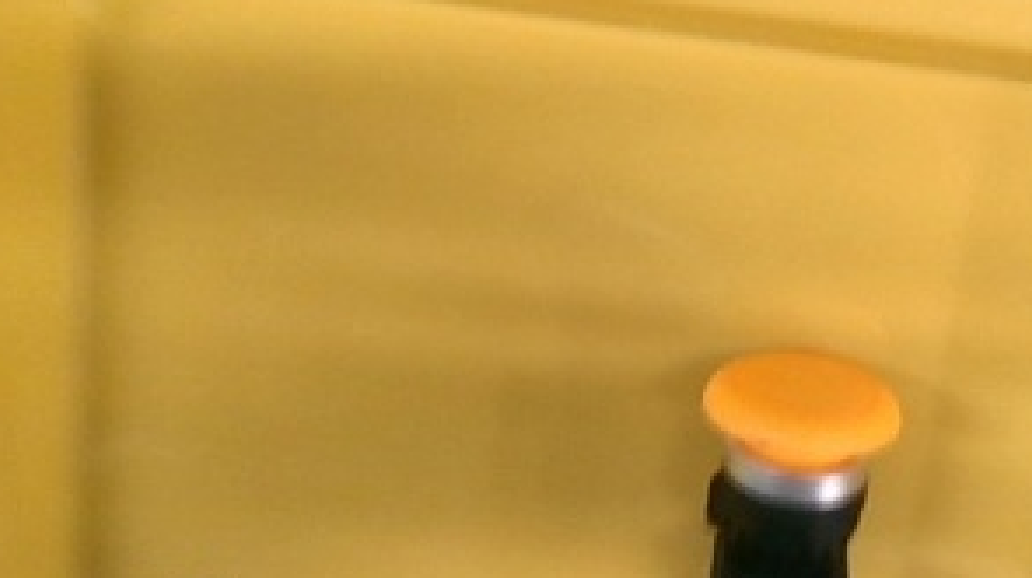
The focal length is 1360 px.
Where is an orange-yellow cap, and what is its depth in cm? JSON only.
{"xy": [802, 411], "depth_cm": 26.5}
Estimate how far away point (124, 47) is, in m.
0.28
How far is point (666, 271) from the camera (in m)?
0.28
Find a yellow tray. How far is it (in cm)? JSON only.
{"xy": [334, 222], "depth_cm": 28.6}
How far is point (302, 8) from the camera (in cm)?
27.6
